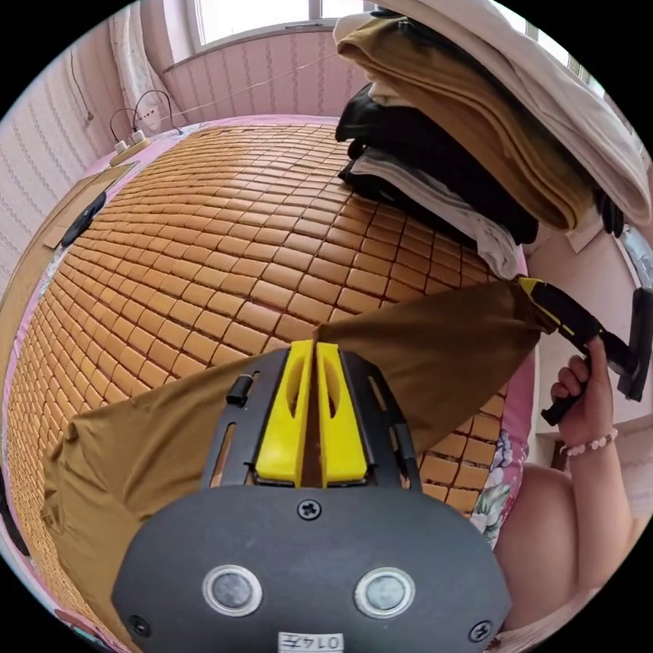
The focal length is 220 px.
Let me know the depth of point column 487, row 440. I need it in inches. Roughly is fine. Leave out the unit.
7
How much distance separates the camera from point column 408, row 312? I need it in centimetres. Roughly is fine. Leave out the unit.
21
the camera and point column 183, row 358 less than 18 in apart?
Yes
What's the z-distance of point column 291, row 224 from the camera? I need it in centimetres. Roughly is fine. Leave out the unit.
26
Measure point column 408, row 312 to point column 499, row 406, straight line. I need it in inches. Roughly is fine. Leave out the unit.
6
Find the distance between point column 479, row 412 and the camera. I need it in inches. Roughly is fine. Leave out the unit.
7
